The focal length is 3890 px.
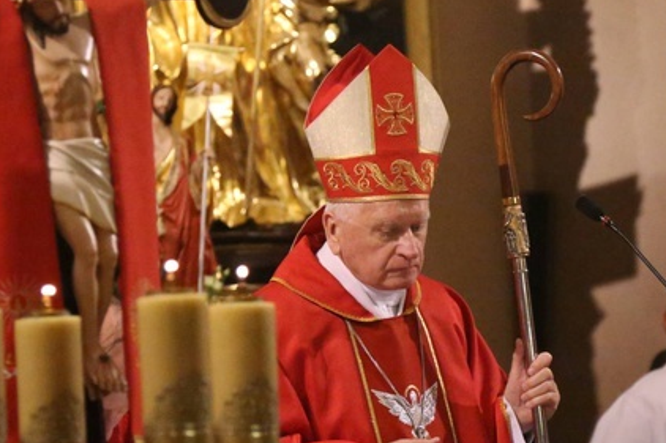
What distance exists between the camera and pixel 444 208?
71.9ft

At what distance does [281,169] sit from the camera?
62.8ft

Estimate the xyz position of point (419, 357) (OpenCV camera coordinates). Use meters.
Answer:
(0.21, 0.34, 9.66)

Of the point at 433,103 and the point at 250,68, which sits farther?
the point at 250,68

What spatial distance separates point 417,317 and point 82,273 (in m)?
2.23

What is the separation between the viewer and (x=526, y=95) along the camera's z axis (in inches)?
897

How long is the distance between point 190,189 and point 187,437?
13306 millimetres

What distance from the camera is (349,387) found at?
933 centimetres

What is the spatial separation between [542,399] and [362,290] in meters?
0.74

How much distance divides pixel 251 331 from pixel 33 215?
353cm

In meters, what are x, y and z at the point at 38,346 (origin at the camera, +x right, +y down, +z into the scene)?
(-0.31, 0.13, 4.11)

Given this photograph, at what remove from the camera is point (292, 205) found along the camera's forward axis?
746 inches

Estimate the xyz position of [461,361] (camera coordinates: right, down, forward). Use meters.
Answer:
(0.32, 0.35, 9.76)

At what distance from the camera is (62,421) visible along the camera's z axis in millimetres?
4120

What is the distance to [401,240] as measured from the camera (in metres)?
9.24

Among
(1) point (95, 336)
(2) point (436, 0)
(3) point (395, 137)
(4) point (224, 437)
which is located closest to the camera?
(4) point (224, 437)

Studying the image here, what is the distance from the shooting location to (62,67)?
7.68 meters

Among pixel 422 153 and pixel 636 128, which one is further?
pixel 636 128

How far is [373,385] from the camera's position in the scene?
372 inches

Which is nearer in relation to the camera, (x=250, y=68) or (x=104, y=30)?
(x=104, y=30)

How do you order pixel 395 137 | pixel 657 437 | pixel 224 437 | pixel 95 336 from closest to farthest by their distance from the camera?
1. pixel 224 437
2. pixel 95 336
3. pixel 395 137
4. pixel 657 437

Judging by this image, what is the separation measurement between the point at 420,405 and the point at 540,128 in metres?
13.6

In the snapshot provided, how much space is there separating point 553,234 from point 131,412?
16191mm
